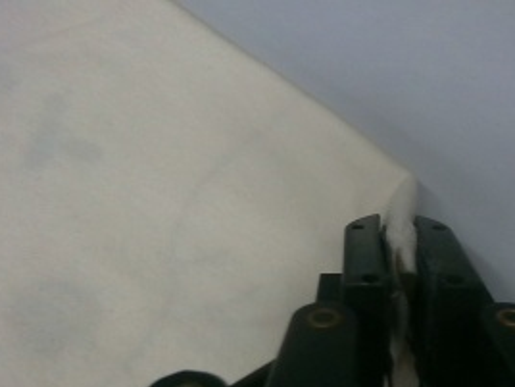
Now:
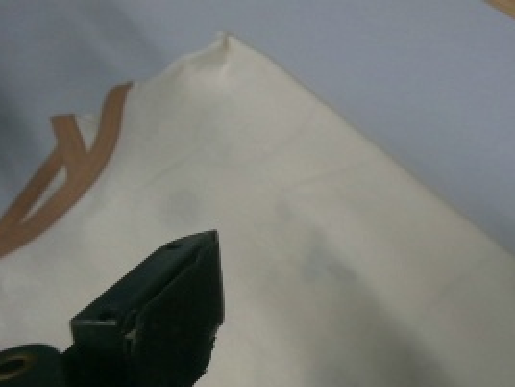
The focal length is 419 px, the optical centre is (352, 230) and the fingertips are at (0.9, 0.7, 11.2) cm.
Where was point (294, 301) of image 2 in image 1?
[7, 194]
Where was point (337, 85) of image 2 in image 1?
out of view
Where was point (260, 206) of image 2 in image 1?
out of view
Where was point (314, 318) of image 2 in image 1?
[34, 215]
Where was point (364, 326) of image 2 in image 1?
[107, 218]
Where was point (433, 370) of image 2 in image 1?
[203, 264]
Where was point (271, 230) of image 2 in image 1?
out of view
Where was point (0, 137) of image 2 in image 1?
out of view
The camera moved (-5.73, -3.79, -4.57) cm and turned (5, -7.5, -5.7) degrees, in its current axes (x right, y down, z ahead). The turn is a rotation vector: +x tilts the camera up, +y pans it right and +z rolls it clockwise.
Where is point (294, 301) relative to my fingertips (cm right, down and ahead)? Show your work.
Same point in image 1: (7, 194)
Lens distortion: small
Corrected for the turn = (7, 194) rotated by (-5, 7.5, 5.7) degrees = (95, 204)
Parallax in x = 95 − 294 = -199 px
Pixels from centre = 95 − 352 = -257 px
Depth = (focal length × move right − pixels from centre × move ahead) ÷ parallax = (419 × (-5.73) − (-257) × (-4.57)) ÷ (-199) = (-2400.87 − 1174.49) ÷ (-199) = -3575.36 ÷ (-199) = 18.0 cm
Right of the camera = (x − centre x) × depth ÷ focal length = (294 − 352) × 18.0 ÷ 419 = -2.5 cm
Down from the camera = (y − centre y) × depth ÷ focal length = (301 − 230) × 18.0 ÷ 419 = 3.1 cm
From the fingertips = (right, down, depth) − fingertips = (-2.5, 3.1, 18.0) − (0.9, 0.7, 11.2) = (-3.4, 2.4, 6.8) cm
Between the fingers? no
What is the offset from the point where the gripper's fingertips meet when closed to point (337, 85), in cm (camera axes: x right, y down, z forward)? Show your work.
Same point in image 1: out of view, so can't triangulate
Depth ≈ 23.3 cm
Right of the camera = (x − centre x) × depth ÷ focal length = (337 − 352) × 23.3 ÷ 419 = -0.8 cm
Down from the camera = (y − centre y) × depth ÷ focal length = (85 − 230) × 23.3 ÷ 419 = -8.1 cm
From the fingertips = (right, down, depth) − fingertips = (-0.8, -8.1, 23.3) − (0.9, 0.7, 11.2) = (-1.7, -8.8, 12.1) cm
Between the fingers? no
